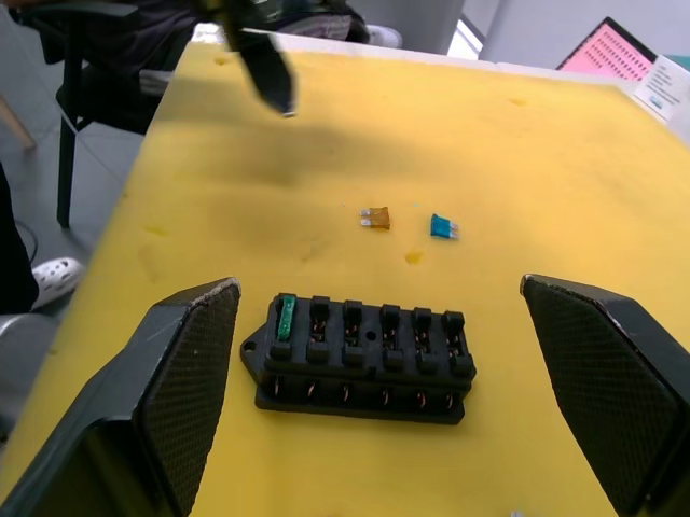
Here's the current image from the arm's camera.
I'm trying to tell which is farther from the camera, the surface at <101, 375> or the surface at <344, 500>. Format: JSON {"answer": "surface at <344, 500>"}
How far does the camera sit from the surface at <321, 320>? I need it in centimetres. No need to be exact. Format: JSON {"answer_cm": 19}
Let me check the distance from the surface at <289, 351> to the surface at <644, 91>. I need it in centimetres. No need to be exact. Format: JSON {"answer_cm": 60}
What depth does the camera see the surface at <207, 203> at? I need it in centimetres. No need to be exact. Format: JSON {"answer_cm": 27}
